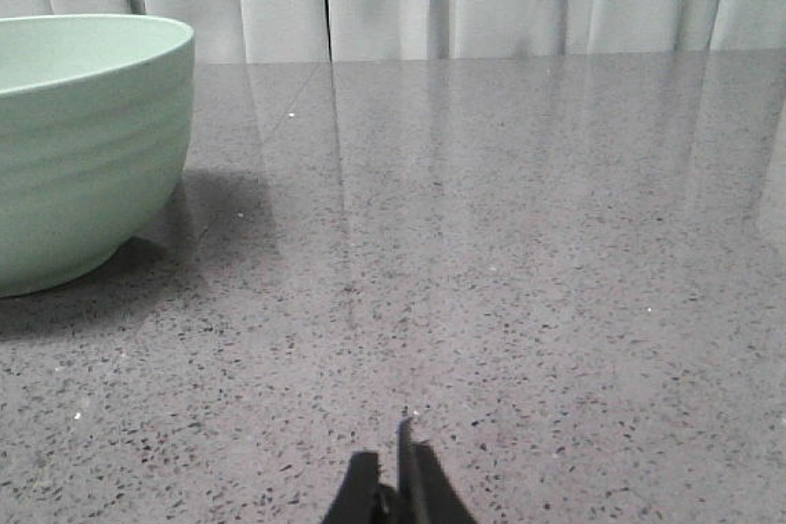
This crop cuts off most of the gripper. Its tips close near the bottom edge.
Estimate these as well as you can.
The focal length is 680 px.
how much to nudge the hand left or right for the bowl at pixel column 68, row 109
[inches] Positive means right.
-4.4

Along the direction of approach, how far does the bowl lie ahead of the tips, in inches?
5.8

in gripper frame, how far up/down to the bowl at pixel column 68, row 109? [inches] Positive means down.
-2.1

